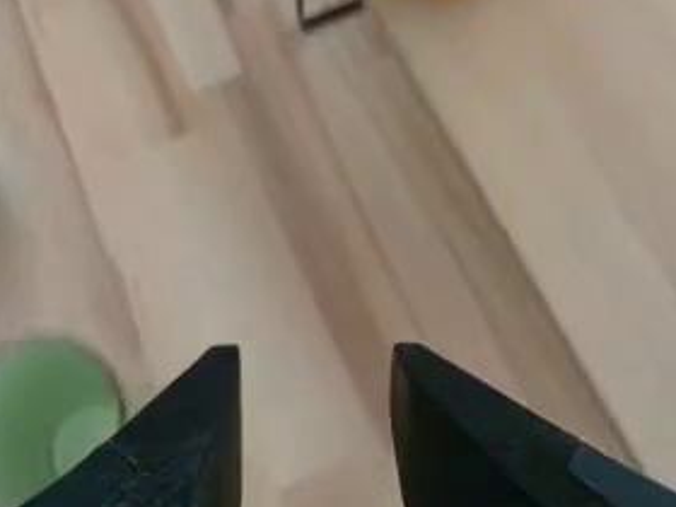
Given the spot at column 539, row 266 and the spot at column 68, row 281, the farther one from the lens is the spot at column 68, row 281.
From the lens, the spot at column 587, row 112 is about 36.4 cm away.
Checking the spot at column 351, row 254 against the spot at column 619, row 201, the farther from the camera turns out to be the spot at column 351, row 254.
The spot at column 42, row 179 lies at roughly 52.5 cm from the camera.
